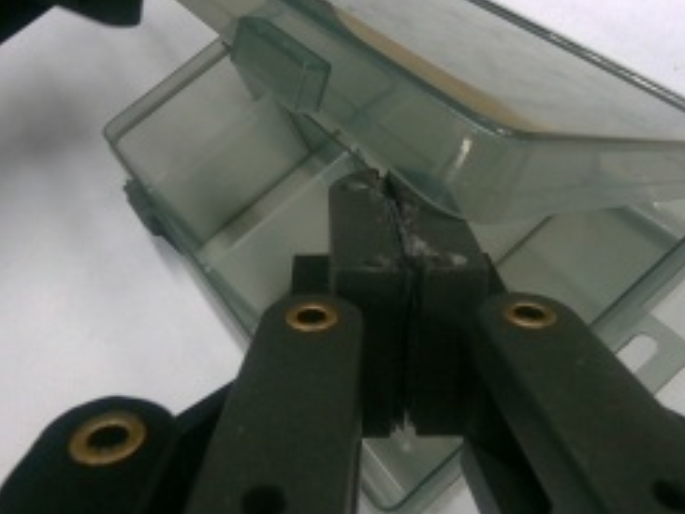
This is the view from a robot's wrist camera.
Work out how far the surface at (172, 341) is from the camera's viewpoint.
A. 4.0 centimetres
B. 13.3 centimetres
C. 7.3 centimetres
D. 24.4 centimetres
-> D. 24.4 centimetres
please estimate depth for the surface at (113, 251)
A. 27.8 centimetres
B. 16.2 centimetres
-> A. 27.8 centimetres
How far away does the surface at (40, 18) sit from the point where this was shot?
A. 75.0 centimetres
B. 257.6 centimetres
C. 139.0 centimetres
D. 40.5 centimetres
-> D. 40.5 centimetres
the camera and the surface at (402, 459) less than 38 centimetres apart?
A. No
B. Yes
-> B. Yes
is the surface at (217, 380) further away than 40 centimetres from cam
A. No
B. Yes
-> A. No
